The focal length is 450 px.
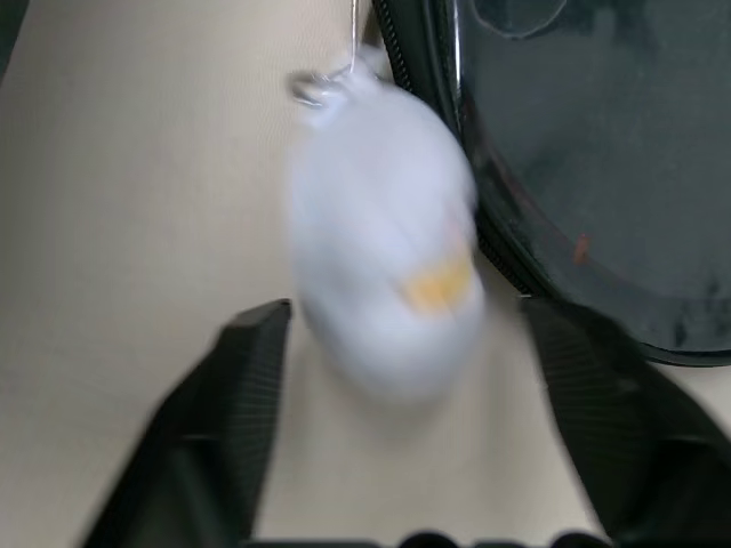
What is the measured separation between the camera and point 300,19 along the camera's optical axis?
0.386 feet

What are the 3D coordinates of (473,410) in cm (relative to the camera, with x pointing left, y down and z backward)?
(-3.5, 4.2, -13.8)

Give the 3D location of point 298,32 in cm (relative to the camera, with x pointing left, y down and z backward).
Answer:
(1.6, -6.4, -11.8)

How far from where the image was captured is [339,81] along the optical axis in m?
0.12

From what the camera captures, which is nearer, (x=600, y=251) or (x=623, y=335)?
(x=623, y=335)

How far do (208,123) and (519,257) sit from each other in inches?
3.66

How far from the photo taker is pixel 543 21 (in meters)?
0.12

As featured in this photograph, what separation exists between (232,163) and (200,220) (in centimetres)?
1.8

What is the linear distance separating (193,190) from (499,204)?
0.08 metres

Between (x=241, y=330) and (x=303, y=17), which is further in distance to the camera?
(x=303, y=17)

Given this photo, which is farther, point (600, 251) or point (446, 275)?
point (600, 251)

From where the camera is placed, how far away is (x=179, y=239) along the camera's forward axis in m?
0.12

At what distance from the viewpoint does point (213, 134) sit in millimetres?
121

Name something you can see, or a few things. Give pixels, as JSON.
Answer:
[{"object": "blurred white tag", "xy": [384, 240]}]

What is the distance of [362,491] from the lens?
137 millimetres

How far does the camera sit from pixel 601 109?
131mm

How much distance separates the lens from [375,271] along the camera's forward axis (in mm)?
94
